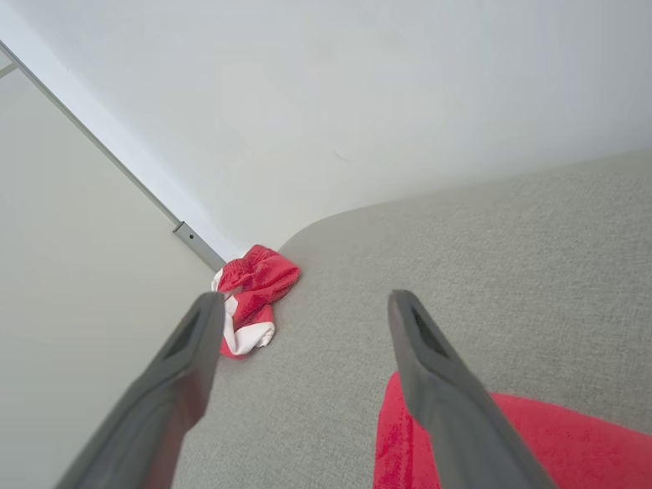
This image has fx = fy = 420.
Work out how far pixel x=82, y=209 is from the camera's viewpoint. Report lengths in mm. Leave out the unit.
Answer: 935
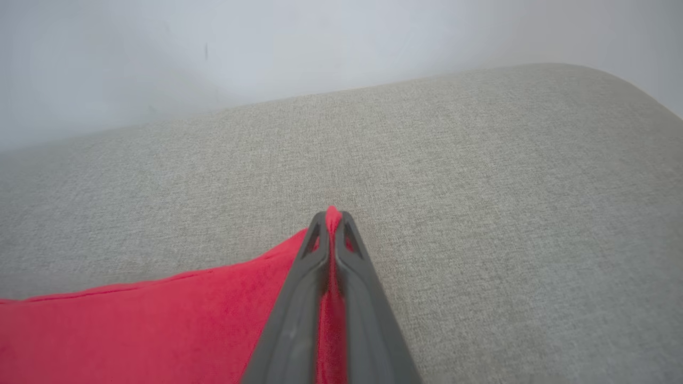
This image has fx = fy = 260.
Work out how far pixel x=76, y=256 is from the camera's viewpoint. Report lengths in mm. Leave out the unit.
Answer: 138
